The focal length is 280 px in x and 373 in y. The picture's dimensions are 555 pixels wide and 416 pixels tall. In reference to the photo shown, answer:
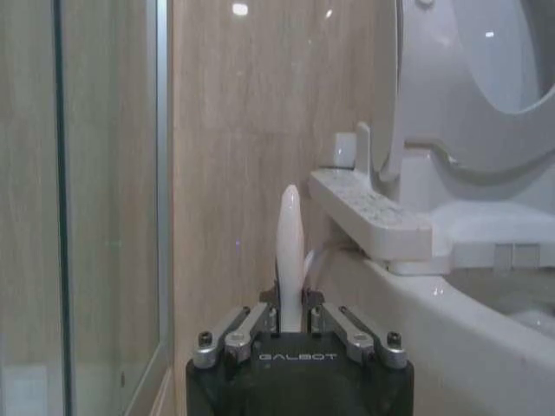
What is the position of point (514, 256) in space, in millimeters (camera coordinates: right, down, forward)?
(362, 52, 426)

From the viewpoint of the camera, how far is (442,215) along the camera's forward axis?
439 mm

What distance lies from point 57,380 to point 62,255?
0.105 meters

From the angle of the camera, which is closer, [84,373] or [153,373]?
[84,373]

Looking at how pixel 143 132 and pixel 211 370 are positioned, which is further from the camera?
pixel 143 132

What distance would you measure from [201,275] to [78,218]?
344 mm

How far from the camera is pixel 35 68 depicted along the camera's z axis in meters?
0.270

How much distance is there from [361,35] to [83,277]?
2.386ft

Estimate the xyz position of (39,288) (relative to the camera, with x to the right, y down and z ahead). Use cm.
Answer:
(-23.4, 5.6, 27.4)

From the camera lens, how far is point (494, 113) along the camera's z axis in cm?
41.4

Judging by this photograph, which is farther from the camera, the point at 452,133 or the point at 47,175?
the point at 452,133

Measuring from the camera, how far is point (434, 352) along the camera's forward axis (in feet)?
1.010

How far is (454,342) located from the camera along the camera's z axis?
28.6cm

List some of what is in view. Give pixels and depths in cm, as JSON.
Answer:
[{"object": "toilet brush", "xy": [290, 251], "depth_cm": 21.3}]

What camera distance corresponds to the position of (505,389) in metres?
0.243

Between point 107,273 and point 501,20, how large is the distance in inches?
30.14

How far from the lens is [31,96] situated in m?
0.267

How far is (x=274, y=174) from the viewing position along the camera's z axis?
699 mm
